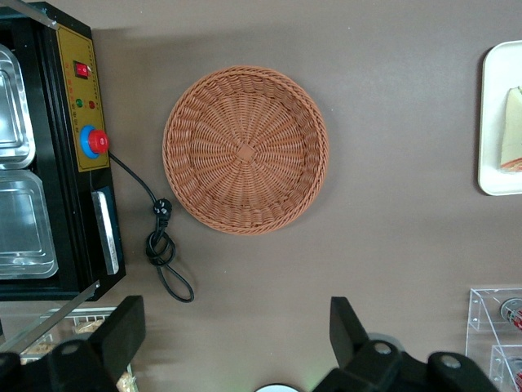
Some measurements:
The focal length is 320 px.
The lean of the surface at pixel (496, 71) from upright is 89 degrees.
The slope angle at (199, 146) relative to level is 2 degrees.
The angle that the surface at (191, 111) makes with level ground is 53 degrees.
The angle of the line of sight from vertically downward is 12 degrees.
